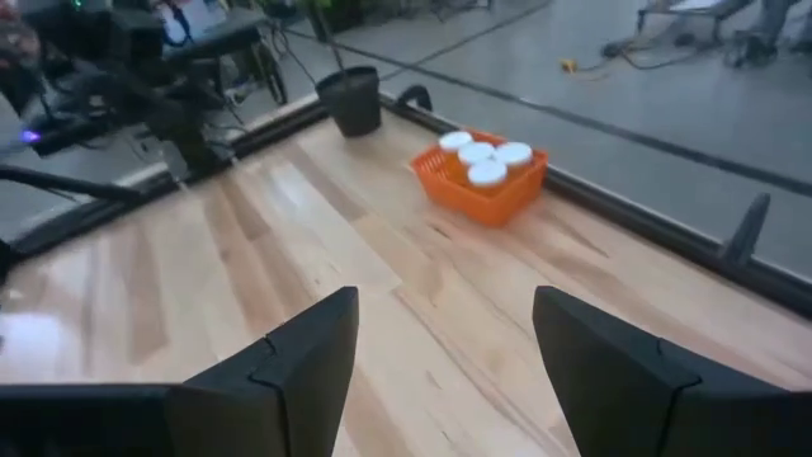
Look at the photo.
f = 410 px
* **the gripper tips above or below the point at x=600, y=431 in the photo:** above
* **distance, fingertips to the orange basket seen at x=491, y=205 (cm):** 37.1
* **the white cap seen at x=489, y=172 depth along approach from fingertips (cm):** 37.8
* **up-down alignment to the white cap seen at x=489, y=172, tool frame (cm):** 4.9 down
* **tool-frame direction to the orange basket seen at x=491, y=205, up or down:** down
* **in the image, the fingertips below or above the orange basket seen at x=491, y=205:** below
